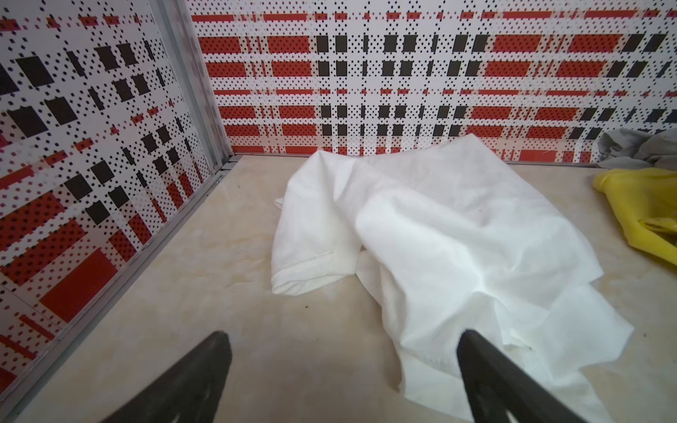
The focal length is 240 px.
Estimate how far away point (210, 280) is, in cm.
25.0
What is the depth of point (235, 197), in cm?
36.1
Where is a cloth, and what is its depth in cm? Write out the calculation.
Location: (439, 234)
Opposite edges: (401, 364), (539, 192)
Apparent size = sqrt((539 - 401)**2 + (364 - 192)**2) = 221 px
Physical size ~ 16.7 cm
Distance from the camera = focal length * physical size / apparent size = 240 * 16.7 / 221 = 18.1 cm
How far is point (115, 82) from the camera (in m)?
0.30
